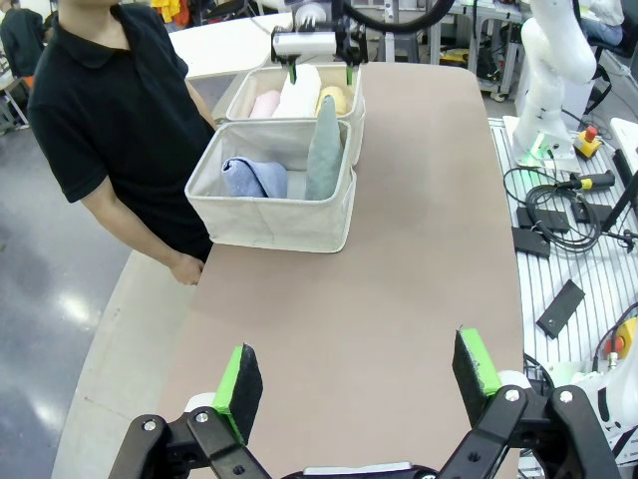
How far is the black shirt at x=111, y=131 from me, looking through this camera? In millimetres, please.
277 millimetres

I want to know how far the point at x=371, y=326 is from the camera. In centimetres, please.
29.2 centimetres

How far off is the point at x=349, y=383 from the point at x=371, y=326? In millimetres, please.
51 millimetres

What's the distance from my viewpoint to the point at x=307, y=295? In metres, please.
0.316 metres

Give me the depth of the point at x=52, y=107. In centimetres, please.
22.7 centimetres

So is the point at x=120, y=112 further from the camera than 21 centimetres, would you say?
yes

